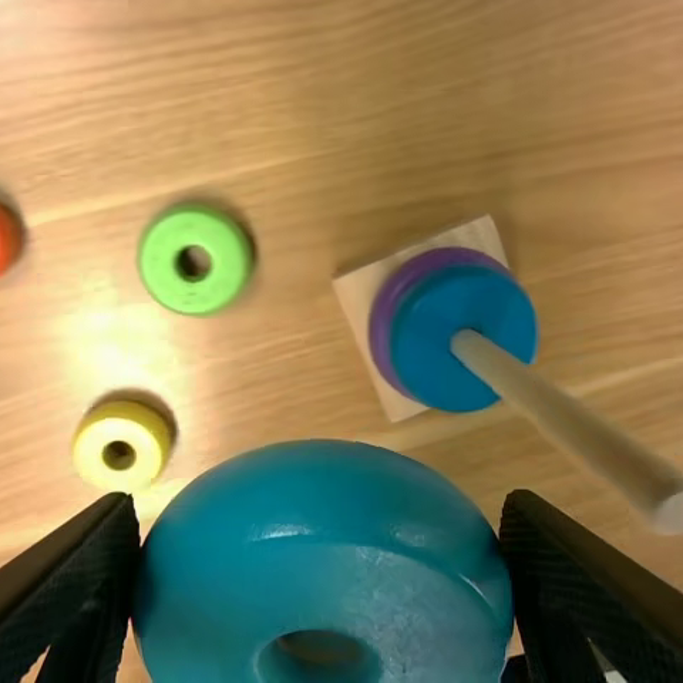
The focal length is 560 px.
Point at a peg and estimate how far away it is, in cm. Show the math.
Pixel: (581, 436)
Endpoints: (558, 447), (589, 410)
Size in pixels = sqrt((589 - 558)^2 + (447 - 410)^2) = 48 px
True size ≈ 1.3 cm
Depth = focal length * true size / size in pixels = 560 * 1.3 / 48 = 15.2 cm
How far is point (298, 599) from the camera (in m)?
0.07
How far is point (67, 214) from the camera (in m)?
0.27
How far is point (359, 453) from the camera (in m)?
0.08
